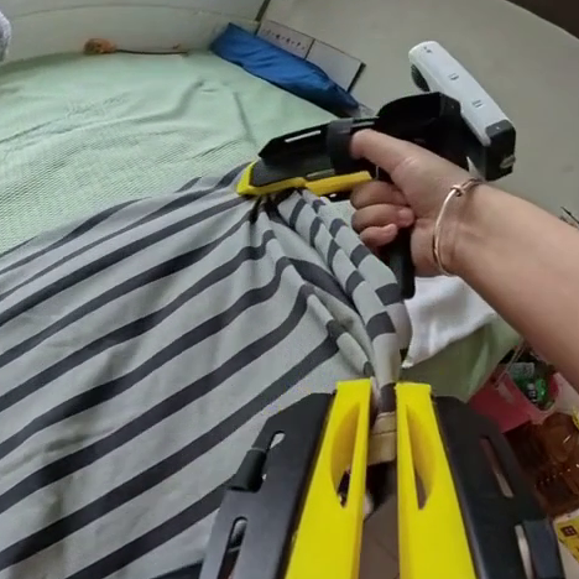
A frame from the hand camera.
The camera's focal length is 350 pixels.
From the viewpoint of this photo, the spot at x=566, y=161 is 70.6 centimeters away.
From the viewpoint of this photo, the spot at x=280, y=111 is 87.5 centimeters away.
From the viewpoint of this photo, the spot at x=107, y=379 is 23.5 centimeters away.
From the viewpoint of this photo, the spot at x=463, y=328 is 42.2 centimeters away.
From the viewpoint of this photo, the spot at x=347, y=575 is 5.1 centimeters away.
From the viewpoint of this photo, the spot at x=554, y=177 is 73.7 centimeters away.
